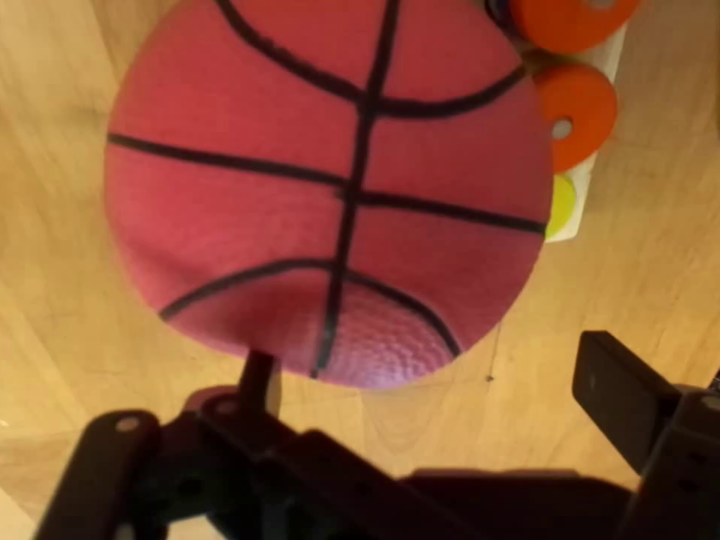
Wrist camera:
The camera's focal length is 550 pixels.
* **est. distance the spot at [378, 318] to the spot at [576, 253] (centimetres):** 16.7
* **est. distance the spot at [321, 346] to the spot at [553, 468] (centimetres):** 33.3
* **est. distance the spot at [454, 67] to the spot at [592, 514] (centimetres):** 9.0
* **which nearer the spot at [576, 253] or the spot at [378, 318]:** spot at [378, 318]
